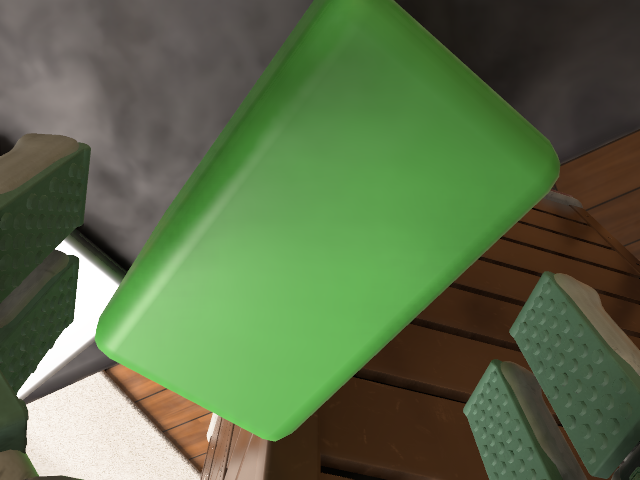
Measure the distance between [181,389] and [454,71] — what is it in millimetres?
129

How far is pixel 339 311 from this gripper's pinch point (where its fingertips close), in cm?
2.5

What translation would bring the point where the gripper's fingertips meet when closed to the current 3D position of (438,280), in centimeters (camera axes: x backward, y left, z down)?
(-1.7, -3.9, -0.2)

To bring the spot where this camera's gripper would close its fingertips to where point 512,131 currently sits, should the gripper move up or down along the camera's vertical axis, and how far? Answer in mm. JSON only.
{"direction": "up", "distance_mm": 42}

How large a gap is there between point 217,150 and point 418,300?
7.3cm

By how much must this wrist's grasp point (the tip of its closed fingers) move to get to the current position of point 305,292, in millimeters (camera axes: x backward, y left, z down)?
(-18, 0, 1)

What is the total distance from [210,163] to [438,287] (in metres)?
0.075

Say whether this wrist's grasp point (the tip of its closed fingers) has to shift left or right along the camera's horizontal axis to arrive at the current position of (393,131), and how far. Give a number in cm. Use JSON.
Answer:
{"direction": "right", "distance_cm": 2.3}

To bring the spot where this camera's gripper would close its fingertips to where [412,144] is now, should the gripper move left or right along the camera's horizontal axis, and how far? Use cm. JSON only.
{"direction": "right", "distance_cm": 2.8}

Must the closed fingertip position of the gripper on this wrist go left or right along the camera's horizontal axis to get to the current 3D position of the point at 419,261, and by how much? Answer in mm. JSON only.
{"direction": "right", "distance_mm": 33}

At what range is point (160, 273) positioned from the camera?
152 millimetres

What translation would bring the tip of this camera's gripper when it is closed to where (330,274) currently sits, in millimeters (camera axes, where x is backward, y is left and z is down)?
(-15, -7, -4)

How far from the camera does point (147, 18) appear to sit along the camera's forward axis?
0.692 ft

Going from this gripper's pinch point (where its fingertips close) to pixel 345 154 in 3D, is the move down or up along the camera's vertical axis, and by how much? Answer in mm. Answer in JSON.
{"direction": "up", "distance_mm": 36}

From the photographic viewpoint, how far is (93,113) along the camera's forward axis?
0.752 feet

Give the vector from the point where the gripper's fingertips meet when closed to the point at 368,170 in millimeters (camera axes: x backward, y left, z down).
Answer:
(0, -17, -32)

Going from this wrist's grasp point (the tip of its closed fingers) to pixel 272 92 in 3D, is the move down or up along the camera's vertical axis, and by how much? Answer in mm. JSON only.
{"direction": "up", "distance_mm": 51}

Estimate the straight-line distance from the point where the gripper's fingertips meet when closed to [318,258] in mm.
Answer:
16

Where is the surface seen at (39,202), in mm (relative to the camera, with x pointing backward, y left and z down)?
(-98, 53, -7)

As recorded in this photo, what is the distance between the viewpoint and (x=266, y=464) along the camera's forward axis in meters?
0.263
